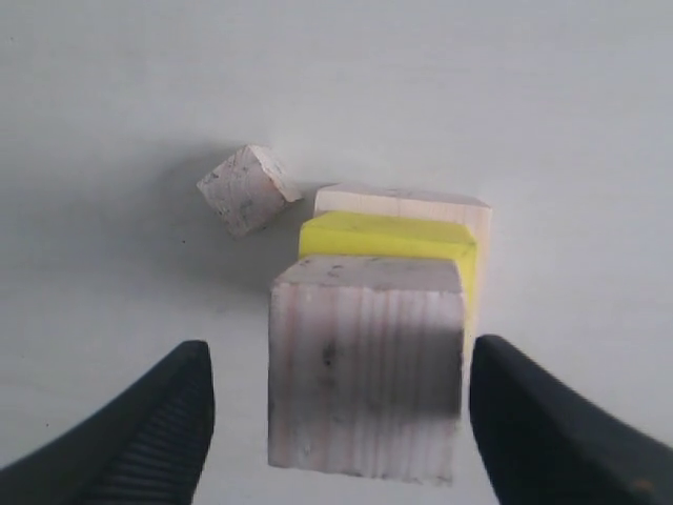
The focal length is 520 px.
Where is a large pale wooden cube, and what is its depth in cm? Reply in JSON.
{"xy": [365, 328], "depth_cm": 12.1}
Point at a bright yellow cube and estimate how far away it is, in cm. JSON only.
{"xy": [349, 234], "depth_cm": 17.8}
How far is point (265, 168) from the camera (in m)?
0.29
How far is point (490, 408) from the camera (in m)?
0.10
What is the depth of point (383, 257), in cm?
17.0
